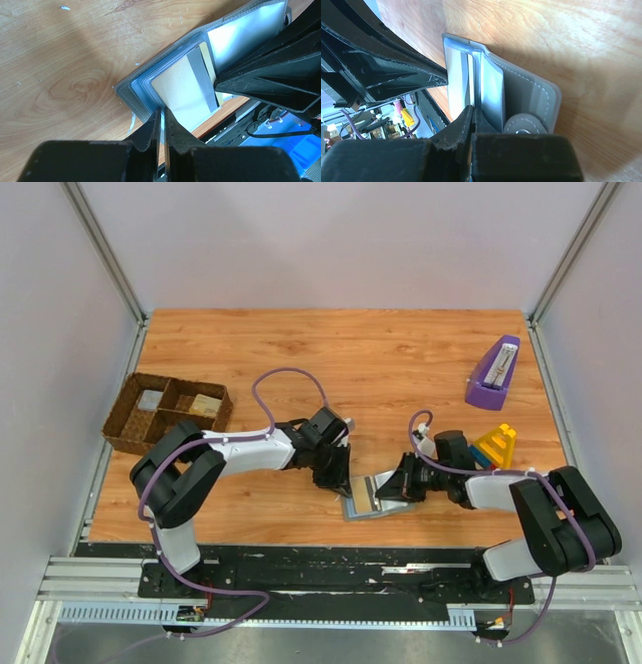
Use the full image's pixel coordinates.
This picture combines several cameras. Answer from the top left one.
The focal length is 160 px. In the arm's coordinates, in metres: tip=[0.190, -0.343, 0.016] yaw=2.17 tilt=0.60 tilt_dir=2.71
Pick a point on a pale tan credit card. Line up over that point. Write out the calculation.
Pale tan credit card: pixel (177, 87)
Where the gripper would land: (156, 105)
Error right in the picture ≈ 0.014 m
Error up in the picture ≈ 0.023 m
Picture right, in the arm's axes = (cos(yaw), sin(yaw)) = (cos(2.17), sin(2.17)) = (-0.564, 0.826)
Picture up, in the arm's axes = (-sin(yaw), cos(yaw)) = (-0.826, -0.564)
Move = error right × picture right + error up × picture up = 0.014 × (-0.564, 0.826) + 0.023 × (-0.826, -0.564) = (-0.027, -0.001) m
New position = tip + move = (0.190, -0.343) + (-0.027, -0.001) = (0.163, -0.344) m
Length of the move = √((-0.027)² + (-0.001)²) = 0.027 m
Lined up to begin with (within 0.02 m)? 0.027 ≥ 0.02, so no
